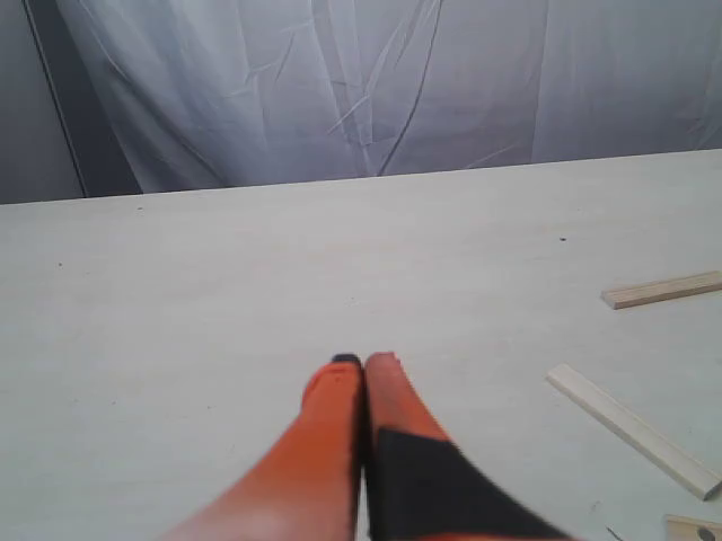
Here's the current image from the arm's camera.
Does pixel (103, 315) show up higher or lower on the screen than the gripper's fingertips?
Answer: higher
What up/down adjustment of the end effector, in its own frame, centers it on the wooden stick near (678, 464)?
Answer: 15.7 cm down
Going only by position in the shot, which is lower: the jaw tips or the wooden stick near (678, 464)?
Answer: the wooden stick near (678, 464)
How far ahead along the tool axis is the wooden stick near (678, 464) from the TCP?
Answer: 15.3 cm
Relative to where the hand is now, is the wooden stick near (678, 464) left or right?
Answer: right
